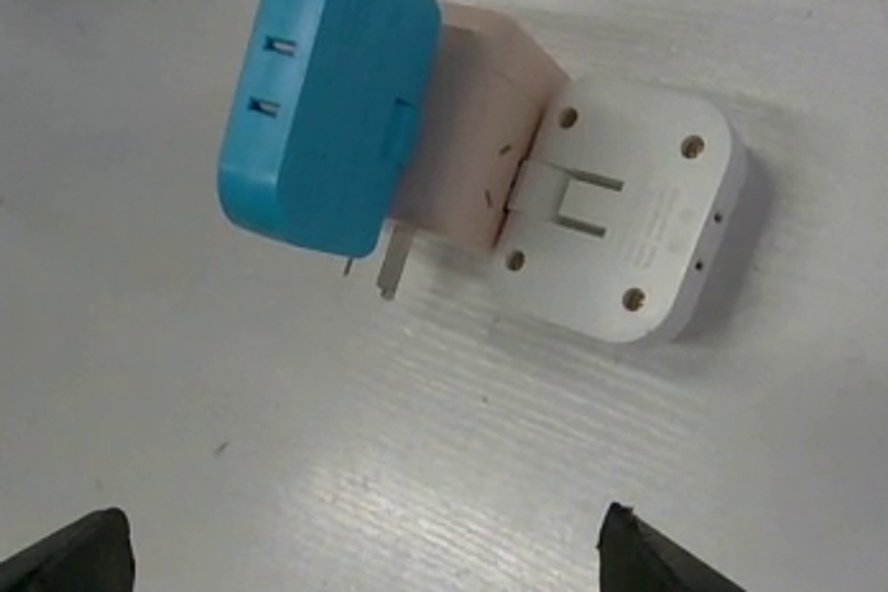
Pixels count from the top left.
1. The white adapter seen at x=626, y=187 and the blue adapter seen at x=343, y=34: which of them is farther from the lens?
The white adapter.
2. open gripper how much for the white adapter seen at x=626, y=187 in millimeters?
Approx. 57 mm.
